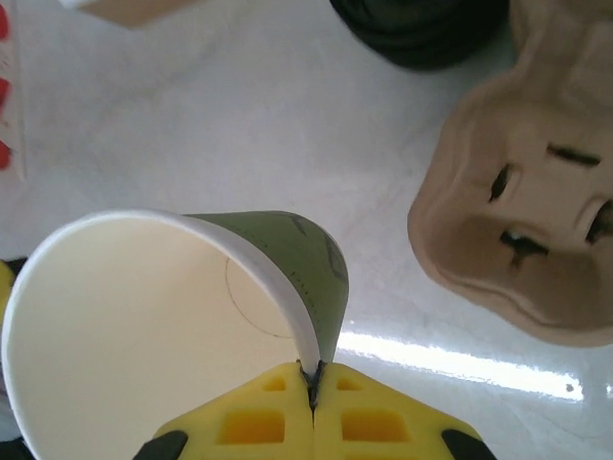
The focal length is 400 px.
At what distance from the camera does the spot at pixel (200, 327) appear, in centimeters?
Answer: Estimated at 16.2 cm.
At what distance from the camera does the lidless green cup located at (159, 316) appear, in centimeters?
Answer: Estimated at 14.8 cm.
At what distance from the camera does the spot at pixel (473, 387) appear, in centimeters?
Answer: Estimated at 28.3 cm.
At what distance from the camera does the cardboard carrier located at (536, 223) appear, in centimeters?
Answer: Estimated at 19.8 cm.
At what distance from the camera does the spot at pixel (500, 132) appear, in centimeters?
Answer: Estimated at 18.3 cm.
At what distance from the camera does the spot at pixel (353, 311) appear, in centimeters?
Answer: Estimated at 31.7 cm.
